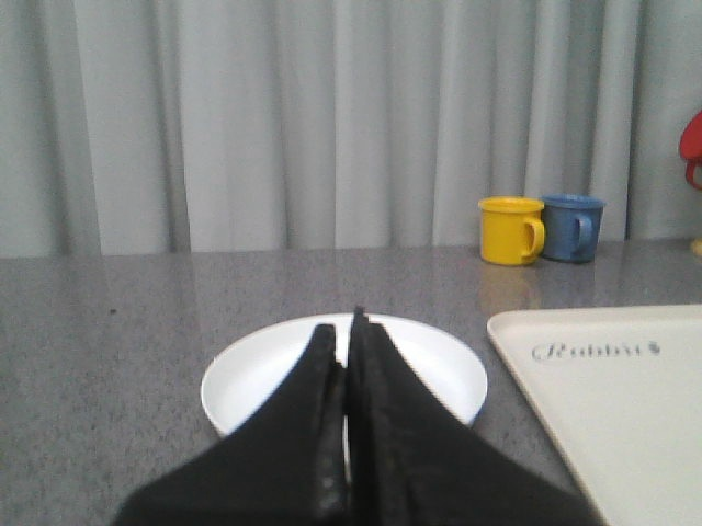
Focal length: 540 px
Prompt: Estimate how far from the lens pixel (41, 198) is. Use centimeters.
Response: 70.6 cm

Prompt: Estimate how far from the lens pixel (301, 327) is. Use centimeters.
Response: 43.9 cm

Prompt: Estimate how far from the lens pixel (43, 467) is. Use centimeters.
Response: 30.0 cm

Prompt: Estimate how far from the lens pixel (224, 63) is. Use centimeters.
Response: 67.3 cm

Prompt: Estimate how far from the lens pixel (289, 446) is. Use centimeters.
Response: 7.0 cm

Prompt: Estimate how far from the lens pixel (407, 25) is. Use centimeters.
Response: 68.1 cm

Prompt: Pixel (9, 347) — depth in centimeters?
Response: 45.7 cm

